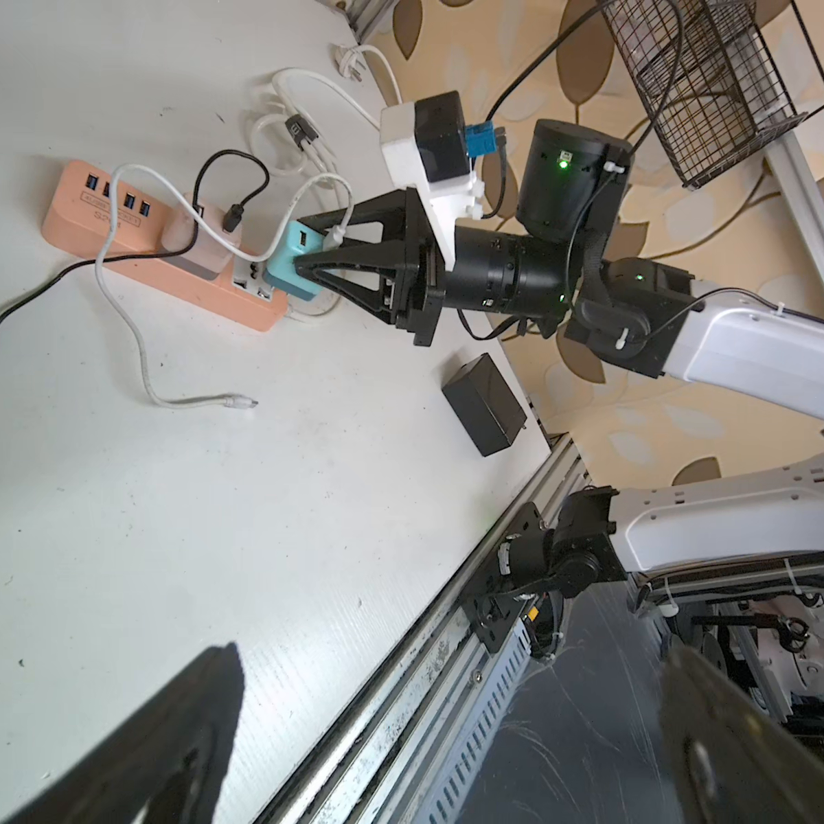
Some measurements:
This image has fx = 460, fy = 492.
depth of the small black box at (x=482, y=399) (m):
0.548
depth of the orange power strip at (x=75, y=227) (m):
0.295
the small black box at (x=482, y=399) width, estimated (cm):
7.4
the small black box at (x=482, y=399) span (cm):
10.6
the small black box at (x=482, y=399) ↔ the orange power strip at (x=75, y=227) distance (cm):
39.0
